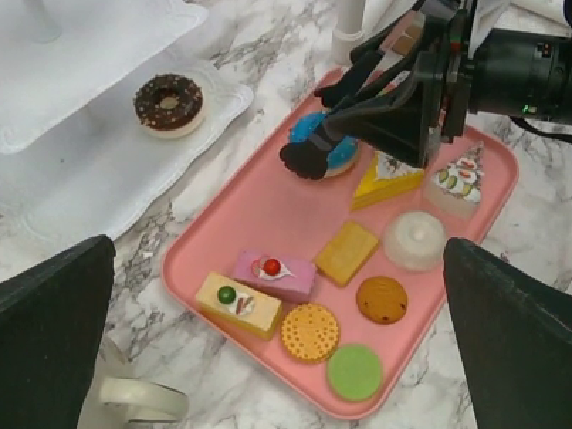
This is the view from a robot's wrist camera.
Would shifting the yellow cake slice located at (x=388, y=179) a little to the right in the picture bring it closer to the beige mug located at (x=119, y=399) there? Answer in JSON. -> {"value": "no"}
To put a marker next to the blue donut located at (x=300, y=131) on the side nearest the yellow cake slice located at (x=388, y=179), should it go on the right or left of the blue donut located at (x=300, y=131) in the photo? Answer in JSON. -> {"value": "right"}
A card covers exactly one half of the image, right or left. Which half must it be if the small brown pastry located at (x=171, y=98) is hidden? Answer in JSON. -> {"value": "left"}
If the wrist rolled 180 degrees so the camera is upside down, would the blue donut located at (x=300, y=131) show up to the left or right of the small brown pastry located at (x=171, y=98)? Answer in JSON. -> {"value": "left"}
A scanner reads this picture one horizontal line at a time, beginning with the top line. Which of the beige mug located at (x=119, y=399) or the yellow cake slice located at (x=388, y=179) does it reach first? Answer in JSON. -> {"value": "the yellow cake slice"}
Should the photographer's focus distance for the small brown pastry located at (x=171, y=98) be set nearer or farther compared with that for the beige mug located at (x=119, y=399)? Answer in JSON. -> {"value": "farther"}
